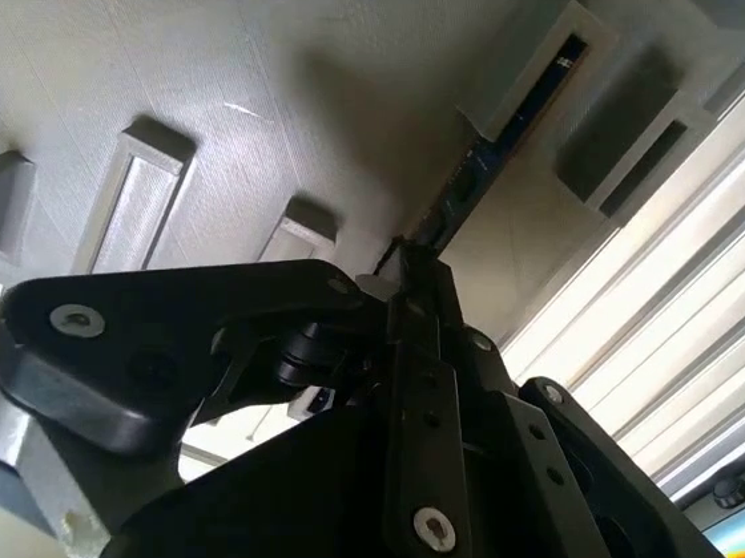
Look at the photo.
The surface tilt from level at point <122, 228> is 13 deg.
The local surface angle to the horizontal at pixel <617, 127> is 87 deg.
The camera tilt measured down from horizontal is 60 deg.
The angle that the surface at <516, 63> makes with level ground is 90 deg.
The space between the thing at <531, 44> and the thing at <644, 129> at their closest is 2.0 cm.
